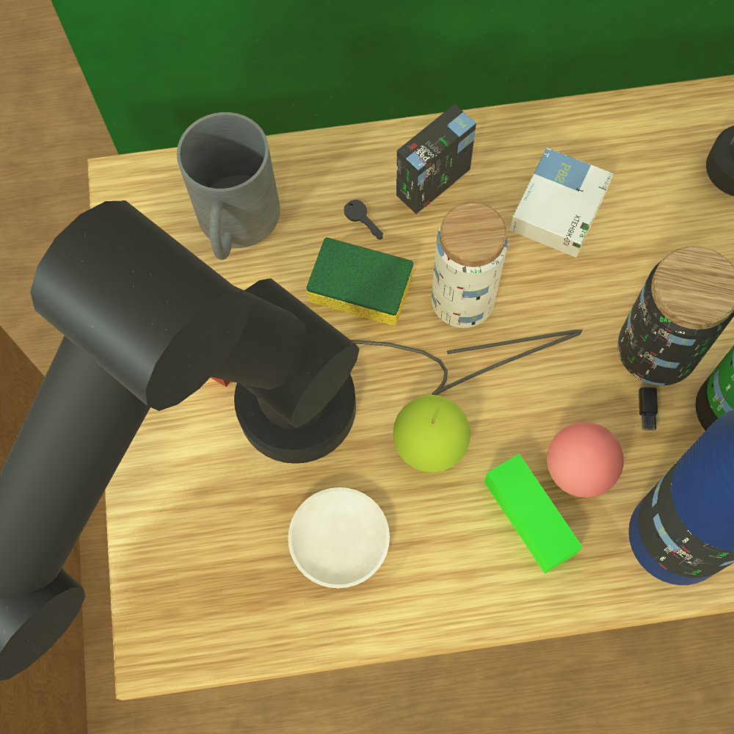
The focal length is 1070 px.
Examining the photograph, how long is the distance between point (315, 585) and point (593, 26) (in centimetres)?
72.9

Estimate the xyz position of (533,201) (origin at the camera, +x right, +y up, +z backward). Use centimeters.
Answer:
(16.3, 16.1, -104.3)

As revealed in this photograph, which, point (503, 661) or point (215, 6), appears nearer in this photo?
point (215, 6)

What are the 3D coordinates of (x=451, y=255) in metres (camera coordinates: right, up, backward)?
(0.071, 0.094, -0.901)

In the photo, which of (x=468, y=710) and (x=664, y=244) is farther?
(x=468, y=710)

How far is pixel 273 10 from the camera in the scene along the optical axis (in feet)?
3.748

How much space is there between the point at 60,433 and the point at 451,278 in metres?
0.409

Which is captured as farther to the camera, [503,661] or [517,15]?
[503,661]

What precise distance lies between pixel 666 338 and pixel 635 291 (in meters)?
0.144

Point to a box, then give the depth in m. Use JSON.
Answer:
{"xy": [434, 158], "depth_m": 1.003}

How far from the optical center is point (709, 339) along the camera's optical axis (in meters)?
0.899

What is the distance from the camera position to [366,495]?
0.953m

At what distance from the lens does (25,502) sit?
67.0 centimetres

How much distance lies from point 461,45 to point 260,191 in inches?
15.27

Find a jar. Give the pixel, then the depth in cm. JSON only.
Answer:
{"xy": [677, 315], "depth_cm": 87.1}

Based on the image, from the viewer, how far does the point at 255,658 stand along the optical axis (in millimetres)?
923

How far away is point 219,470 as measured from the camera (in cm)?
98.3

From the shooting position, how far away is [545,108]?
1.115 m

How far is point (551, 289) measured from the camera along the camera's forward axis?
1042 mm
